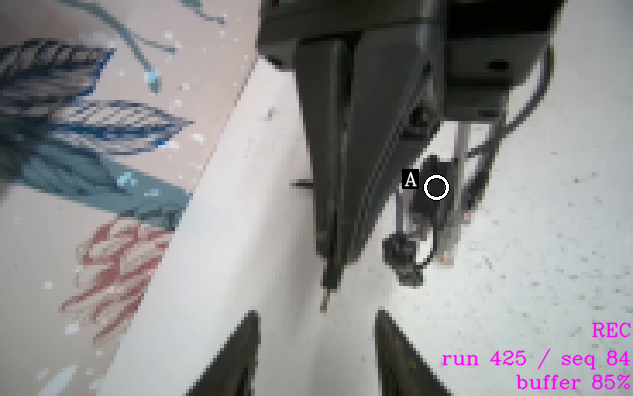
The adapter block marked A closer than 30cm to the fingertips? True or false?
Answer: true
